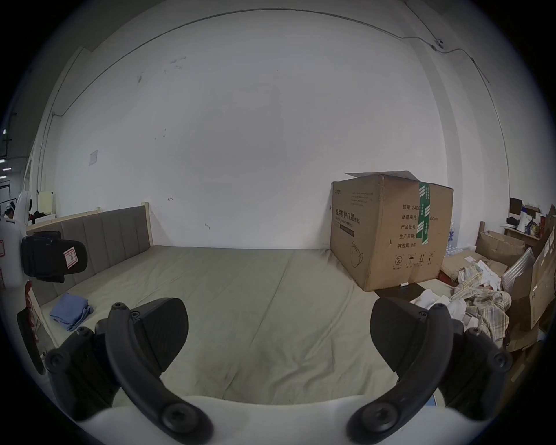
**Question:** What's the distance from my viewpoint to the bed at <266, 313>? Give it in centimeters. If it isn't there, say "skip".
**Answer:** About 51 centimeters.

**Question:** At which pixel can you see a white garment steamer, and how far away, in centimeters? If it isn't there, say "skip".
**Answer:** skip

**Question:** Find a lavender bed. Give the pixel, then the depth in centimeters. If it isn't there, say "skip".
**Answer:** skip

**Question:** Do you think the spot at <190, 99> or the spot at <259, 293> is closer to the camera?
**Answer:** The spot at <259, 293>.

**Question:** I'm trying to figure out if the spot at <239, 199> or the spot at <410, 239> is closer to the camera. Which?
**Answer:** The spot at <410, 239>.

